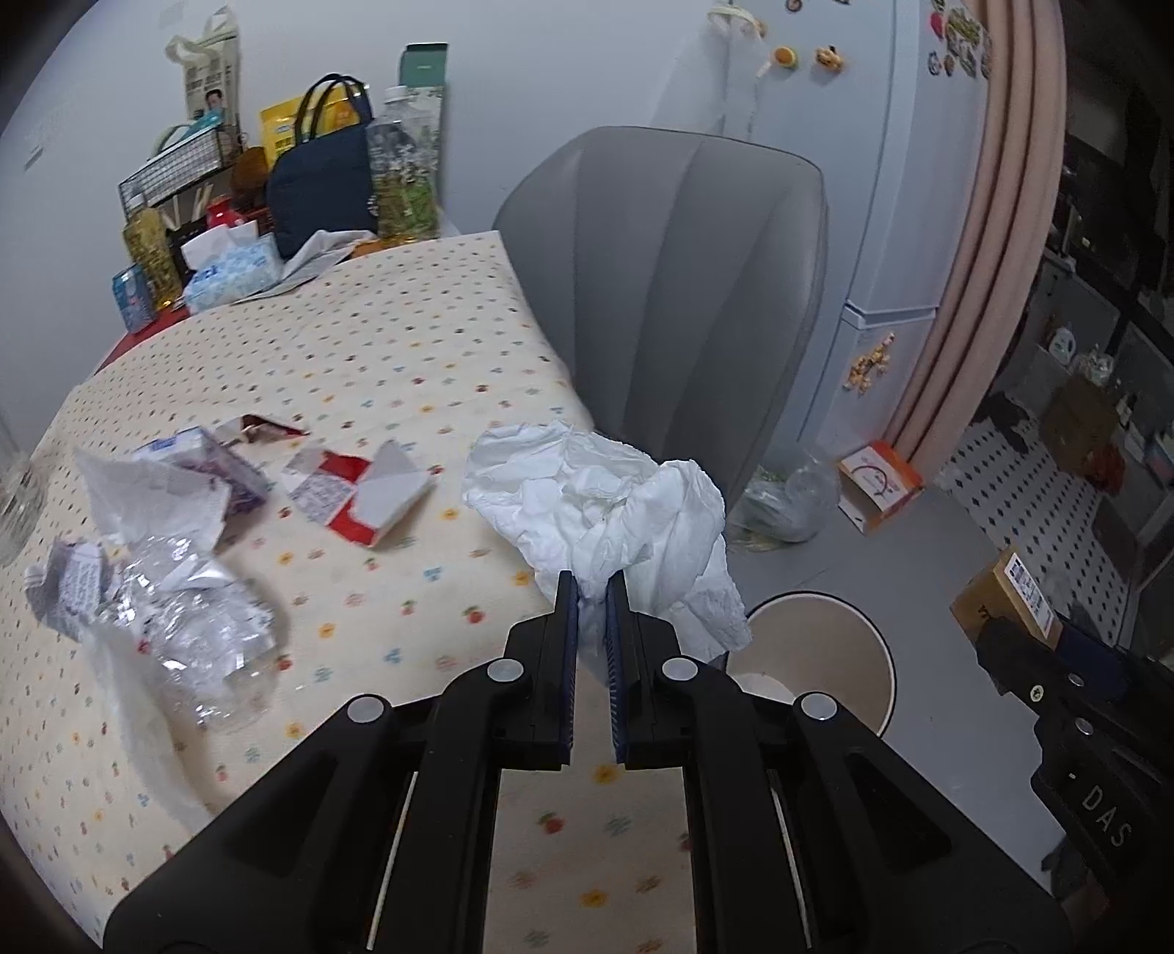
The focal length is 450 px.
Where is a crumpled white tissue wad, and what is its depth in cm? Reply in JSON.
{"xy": [609, 500], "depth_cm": 12.1}
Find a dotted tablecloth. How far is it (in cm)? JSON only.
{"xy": [381, 382], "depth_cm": 28.4}
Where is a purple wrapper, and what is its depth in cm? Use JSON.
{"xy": [220, 470], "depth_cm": 15.9}
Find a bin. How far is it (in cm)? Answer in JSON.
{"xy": [814, 661], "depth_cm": 58.5}
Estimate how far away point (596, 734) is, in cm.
13.9
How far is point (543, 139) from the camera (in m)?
0.819
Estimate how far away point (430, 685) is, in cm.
14.9
